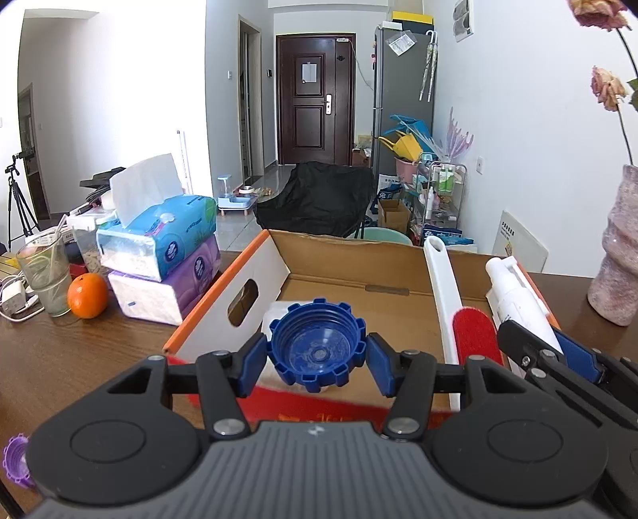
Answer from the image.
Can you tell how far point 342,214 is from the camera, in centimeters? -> It's 148.5 centimeters away.
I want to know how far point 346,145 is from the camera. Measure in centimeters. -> Maybe 420.7 centimeters.
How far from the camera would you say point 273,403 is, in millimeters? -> Estimated at 184 millimeters.
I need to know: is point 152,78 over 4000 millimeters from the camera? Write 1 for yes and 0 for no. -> 0
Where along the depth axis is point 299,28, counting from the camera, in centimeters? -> About 333.5 centimeters from the camera.
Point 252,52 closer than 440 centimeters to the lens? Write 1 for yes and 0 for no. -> 1
